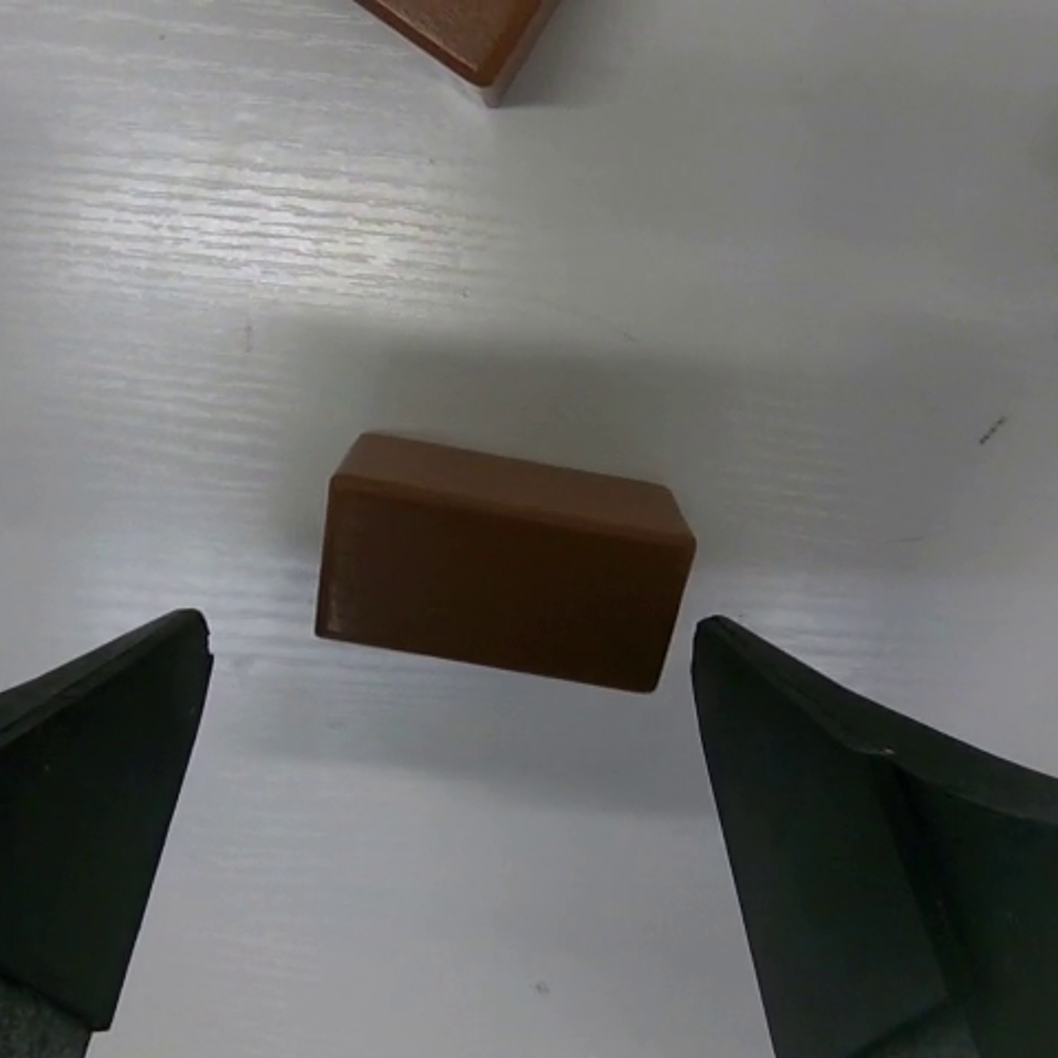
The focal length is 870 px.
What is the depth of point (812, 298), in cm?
15.1
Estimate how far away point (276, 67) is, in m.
0.143
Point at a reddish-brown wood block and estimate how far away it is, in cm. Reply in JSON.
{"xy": [463, 556], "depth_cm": 14.0}
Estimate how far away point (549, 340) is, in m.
0.156
